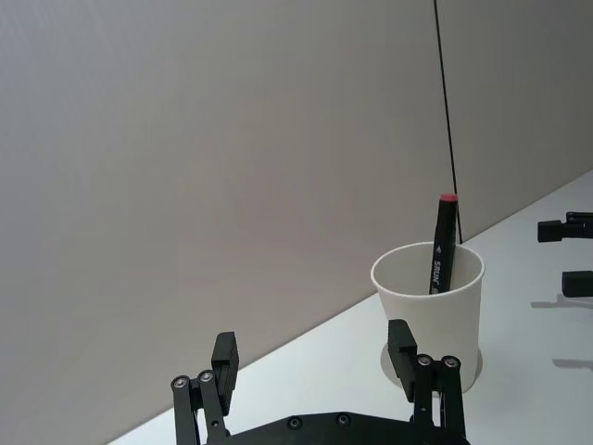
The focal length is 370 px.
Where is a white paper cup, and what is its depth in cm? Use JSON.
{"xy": [429, 311], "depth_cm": 26.9}
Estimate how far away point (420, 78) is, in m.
0.433
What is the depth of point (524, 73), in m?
0.515
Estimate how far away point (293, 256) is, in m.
0.410
